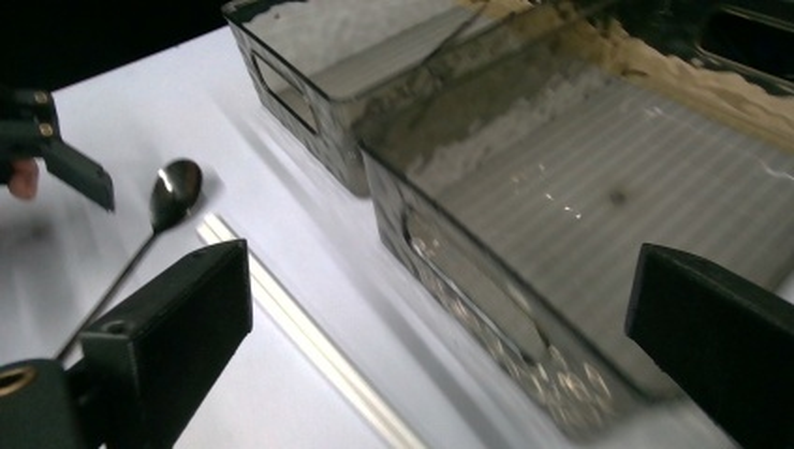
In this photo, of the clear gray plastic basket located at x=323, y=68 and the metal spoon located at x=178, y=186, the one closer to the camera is the metal spoon.
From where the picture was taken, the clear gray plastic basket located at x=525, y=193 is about 10.0 in away.
